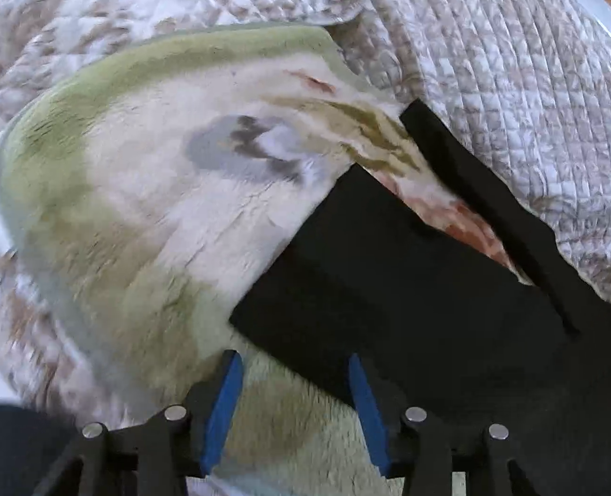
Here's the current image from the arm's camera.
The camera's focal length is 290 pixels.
Can the camera see the quilted bedspread right now? yes
Tell me: the spot at pixel <61, 411> or the spot at pixel <198, 110>, which is nearer the camera? the spot at pixel <61, 411>
The fleece blanket at <132, 203> — depth (m)? Roughly is fine. 0.13 meters
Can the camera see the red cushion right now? no
